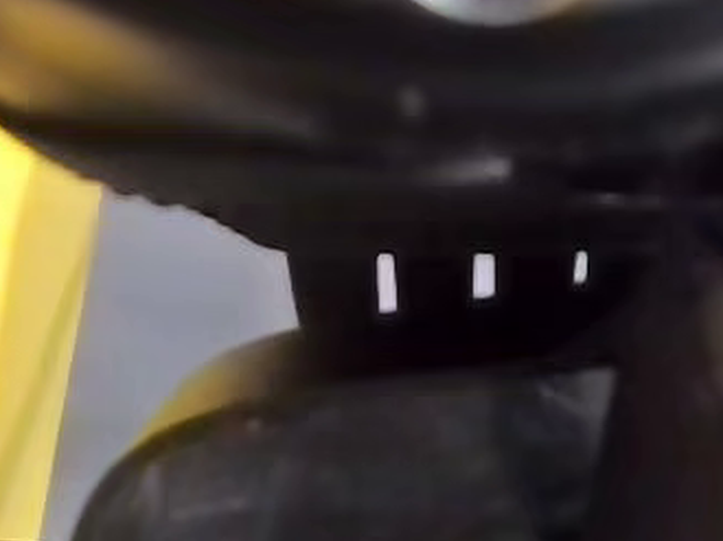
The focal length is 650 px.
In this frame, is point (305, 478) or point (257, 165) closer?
point (257, 165)

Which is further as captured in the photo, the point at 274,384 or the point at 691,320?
the point at 274,384

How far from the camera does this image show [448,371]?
0.086 m

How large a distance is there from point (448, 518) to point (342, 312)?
1.33 inches

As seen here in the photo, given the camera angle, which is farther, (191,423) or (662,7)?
(191,423)

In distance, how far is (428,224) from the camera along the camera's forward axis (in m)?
0.066

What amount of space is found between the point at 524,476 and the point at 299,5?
6.5cm

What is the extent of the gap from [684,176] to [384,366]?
0.050 meters

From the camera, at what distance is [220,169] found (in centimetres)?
5.9

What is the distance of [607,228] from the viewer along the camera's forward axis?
0.062 metres

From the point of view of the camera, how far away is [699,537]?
48 millimetres

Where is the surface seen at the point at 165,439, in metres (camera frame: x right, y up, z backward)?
(-0.027, -0.024, -0.094)

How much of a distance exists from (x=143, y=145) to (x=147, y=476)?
0.179ft

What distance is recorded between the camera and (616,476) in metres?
0.061

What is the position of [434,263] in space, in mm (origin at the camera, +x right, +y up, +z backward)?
(9, 1, -83)

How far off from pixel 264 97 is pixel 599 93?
0.077ft

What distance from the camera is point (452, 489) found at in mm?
88

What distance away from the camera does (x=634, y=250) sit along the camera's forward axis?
2.56 inches

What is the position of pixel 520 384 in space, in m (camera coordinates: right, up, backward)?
(0.021, -0.015, -0.083)

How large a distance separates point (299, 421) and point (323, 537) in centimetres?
1.8

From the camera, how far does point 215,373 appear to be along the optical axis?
103 mm
